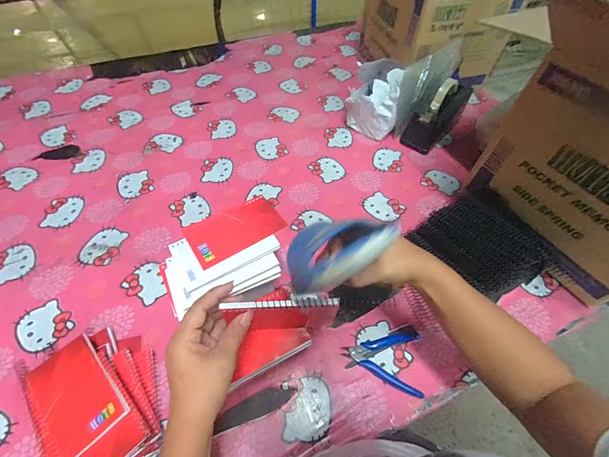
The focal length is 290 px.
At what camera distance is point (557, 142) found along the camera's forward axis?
454mm

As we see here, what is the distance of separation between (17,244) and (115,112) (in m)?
0.430

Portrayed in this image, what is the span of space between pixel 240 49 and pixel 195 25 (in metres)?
0.655

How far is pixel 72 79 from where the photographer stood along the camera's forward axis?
2.874 feet

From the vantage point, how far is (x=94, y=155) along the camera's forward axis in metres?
0.696

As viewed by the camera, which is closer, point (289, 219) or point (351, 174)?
point (289, 219)

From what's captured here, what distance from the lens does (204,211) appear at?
1.996ft

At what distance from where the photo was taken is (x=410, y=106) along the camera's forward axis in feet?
2.284

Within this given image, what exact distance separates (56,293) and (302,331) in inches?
17.10

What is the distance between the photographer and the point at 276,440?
0.386 meters

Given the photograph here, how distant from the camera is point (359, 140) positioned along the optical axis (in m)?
0.751

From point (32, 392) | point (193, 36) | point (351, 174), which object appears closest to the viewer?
point (32, 392)

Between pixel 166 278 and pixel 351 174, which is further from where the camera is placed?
pixel 351 174

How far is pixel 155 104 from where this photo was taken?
82.2cm

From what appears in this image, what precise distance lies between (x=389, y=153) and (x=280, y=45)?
2.102 ft

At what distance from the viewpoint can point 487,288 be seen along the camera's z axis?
0.481 metres

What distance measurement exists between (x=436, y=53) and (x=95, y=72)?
0.992 m

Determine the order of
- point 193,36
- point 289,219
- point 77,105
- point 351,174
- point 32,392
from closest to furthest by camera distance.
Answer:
point 32,392 → point 289,219 → point 351,174 → point 77,105 → point 193,36

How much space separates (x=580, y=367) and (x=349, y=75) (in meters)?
1.653

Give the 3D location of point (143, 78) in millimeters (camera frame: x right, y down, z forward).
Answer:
(-493, -457, 893)

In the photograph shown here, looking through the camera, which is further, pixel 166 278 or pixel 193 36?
pixel 193 36

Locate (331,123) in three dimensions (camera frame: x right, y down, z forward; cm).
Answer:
(7.3, -28.2, 78.8)

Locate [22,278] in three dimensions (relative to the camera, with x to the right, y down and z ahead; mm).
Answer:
(-496, 88, 512)
